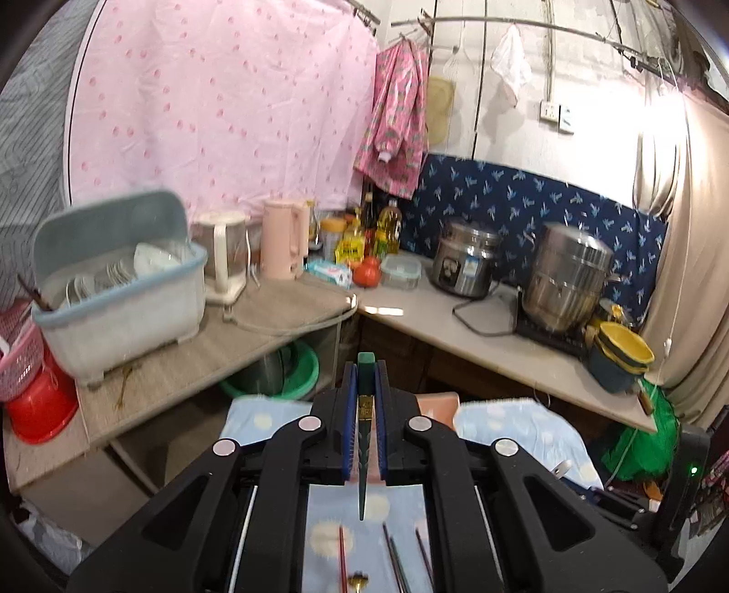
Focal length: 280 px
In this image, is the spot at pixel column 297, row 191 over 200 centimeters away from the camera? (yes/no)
No
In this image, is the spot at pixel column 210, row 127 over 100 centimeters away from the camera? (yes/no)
No
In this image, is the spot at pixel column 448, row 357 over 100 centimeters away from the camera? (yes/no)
No
